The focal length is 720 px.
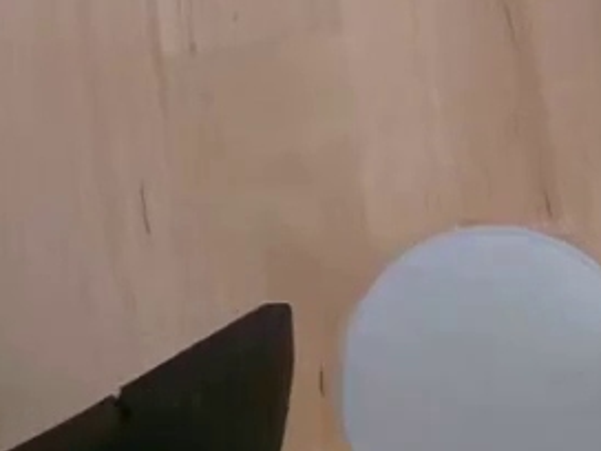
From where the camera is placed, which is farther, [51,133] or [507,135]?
[51,133]

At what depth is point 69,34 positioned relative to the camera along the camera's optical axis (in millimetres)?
189

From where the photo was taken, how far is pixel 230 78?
179 mm

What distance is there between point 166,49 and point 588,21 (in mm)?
105

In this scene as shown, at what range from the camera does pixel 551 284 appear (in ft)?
0.32

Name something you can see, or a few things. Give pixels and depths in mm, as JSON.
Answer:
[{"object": "white cap", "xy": [489, 385], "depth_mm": 96}]

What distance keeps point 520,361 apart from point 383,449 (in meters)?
0.02

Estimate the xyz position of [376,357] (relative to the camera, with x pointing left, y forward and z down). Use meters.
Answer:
(-0.011, 0.098, 0.018)

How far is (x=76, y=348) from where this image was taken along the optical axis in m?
0.17

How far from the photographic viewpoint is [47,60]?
189mm

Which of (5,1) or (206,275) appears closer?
(206,275)

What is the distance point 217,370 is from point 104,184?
0.11 metres

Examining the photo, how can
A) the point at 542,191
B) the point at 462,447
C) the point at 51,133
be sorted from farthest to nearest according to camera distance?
the point at 51,133
the point at 542,191
the point at 462,447

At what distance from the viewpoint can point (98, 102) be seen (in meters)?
0.18

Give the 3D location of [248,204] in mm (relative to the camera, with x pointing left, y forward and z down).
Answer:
(11, 174, -5)

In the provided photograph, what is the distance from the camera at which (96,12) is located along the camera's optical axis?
18.8cm

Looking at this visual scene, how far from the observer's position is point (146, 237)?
0.18 metres
